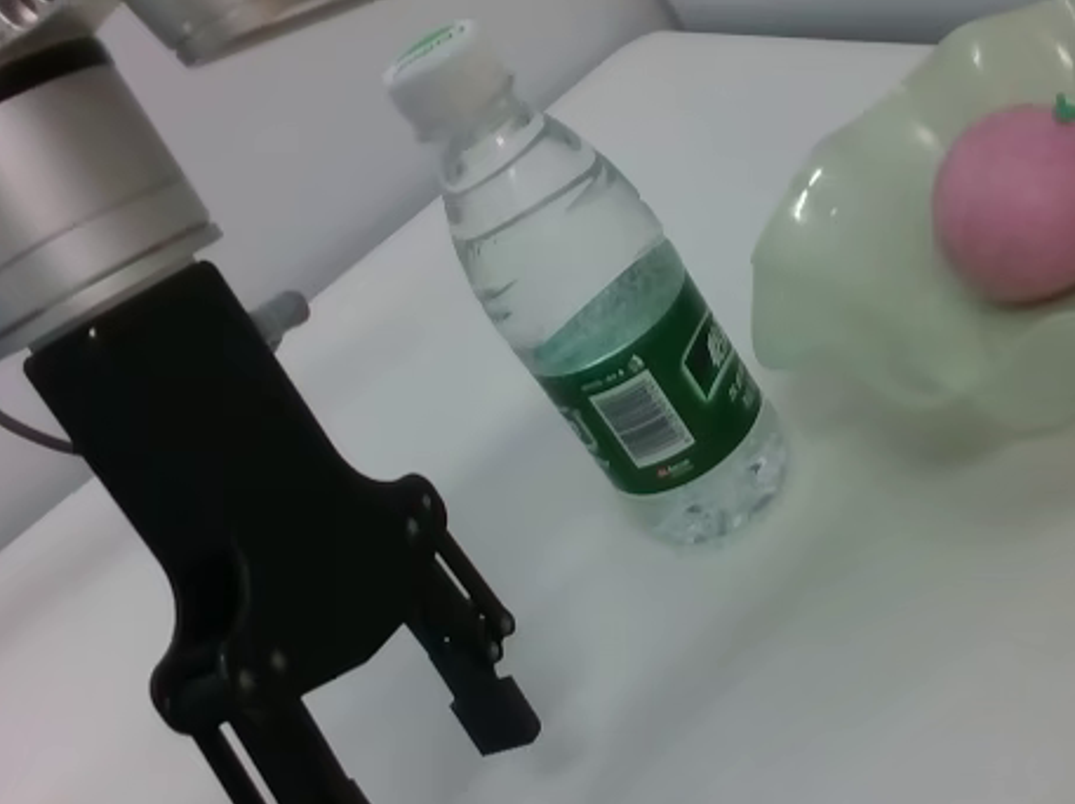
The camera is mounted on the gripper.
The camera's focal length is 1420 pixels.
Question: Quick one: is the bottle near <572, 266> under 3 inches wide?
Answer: Yep

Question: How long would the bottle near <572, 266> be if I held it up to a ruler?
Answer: 7.1 inches

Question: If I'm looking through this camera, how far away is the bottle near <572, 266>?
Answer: 16.4 inches

